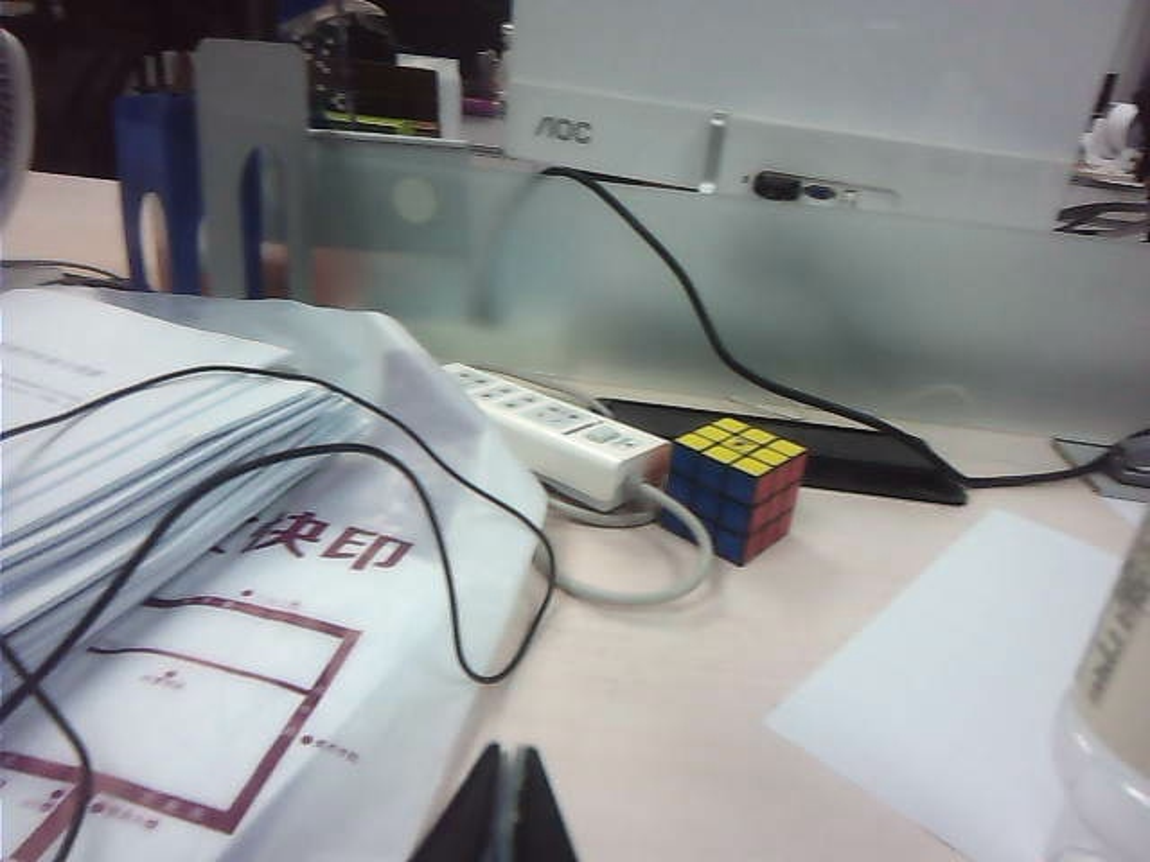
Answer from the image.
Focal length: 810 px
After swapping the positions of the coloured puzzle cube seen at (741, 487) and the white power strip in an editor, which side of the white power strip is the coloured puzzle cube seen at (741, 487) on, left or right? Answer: left
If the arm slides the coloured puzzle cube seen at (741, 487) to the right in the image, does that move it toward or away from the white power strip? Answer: away from
